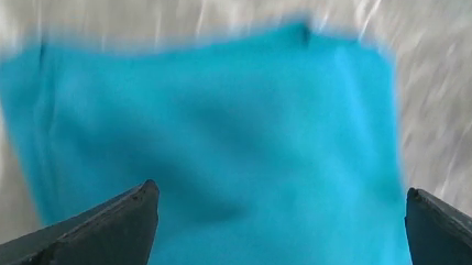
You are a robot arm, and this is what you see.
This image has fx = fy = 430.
With respect to the gripper tips, the lateral displacement of the cloth @ column 261, row 131 is 1.6 cm left.
The camera's distance to the cloth @ column 261, row 131 comes out to 25.3 cm.
